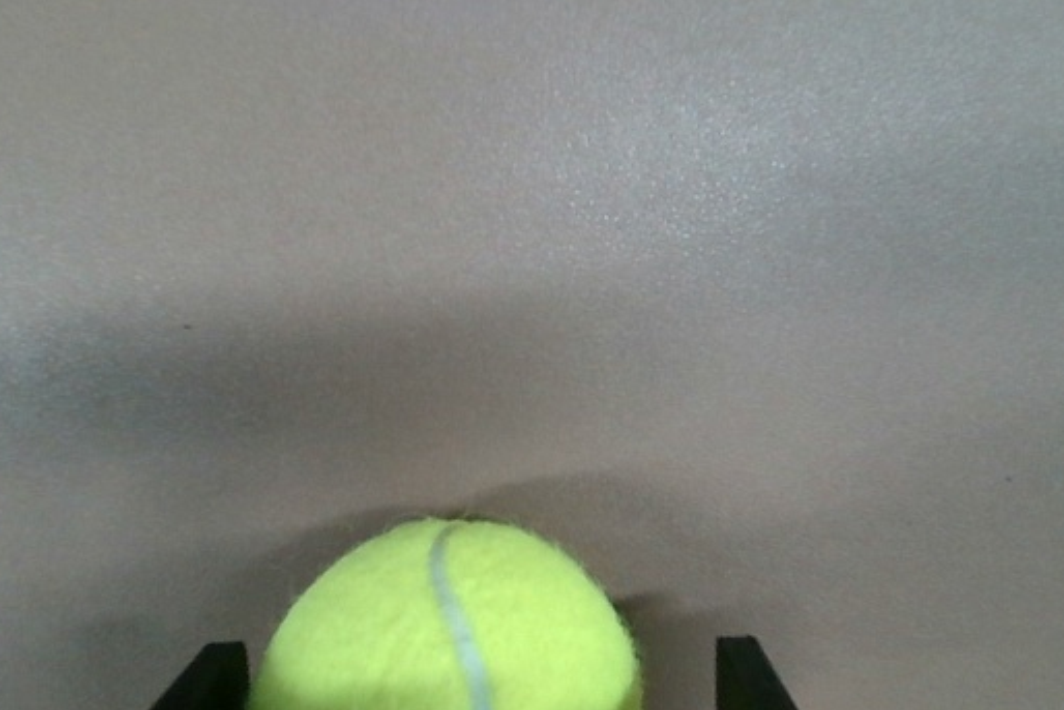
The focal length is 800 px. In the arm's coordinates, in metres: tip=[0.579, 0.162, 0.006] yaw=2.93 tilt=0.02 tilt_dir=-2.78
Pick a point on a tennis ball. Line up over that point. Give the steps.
Tennis ball: pixel (446, 704)
Where the gripper would land: (484, 657)
Error right in the picture ≈ -0.004 m
Error up in the picture ≈ 0.014 m (as if seen from straight overhead; perspective puts the point's pixel below the landing spot)
Picture right, in the arm's axes = (cos(yaw), sin(yaw)) = (cos(2.93), sin(2.93)) = (-0.978, 0.210)
Picture up, in the arm's axes = (-sin(yaw), cos(yaw)) = (-0.210, -0.978)
Move = error right × picture right + error up × picture up = -0.004 × (-0.978, 0.210) + 0.014 × (-0.210, -0.978) = (0.001, -0.015) m
Target = tip + move = (0.579, 0.162) + (0.001, -0.015) = (0.580, 0.147) m
Length of the move = √(0.001² + (-0.015)²) = 0.015 m
Already lined up (within 0.02 m)? 0.015 < 0.02, so yes
